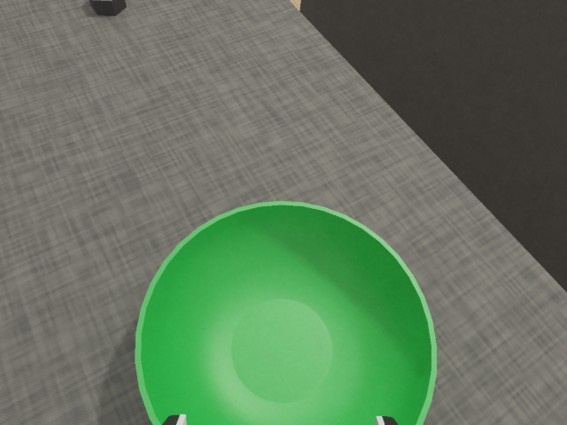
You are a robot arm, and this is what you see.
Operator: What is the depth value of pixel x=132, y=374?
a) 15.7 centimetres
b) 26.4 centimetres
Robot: b) 26.4 centimetres
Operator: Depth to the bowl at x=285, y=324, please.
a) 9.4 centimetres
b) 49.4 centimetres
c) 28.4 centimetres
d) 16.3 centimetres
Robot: c) 28.4 centimetres
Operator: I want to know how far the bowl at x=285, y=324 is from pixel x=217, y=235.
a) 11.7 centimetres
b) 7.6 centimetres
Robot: b) 7.6 centimetres
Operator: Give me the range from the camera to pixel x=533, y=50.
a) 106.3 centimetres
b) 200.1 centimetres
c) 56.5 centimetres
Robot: c) 56.5 centimetres
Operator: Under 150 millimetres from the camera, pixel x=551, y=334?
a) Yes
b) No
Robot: b) No
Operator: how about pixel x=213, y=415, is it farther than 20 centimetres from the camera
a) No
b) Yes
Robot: b) Yes
